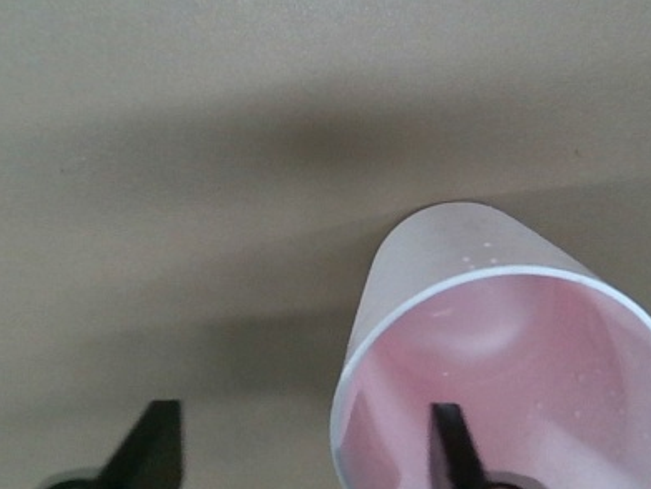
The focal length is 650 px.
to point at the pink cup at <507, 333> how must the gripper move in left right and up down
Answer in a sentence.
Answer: In the wrist camera view, aligning the jaws with the pink cup at <507, 333> takes a move of 2.5 in to the right and 0.5 in up.
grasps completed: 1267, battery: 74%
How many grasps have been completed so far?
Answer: 1267 grasps have been completed.
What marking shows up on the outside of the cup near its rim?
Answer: a few small white dots
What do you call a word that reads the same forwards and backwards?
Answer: It's called a palindrome.
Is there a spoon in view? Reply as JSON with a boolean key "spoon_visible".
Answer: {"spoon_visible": false}
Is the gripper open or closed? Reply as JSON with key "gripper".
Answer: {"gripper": "open"}
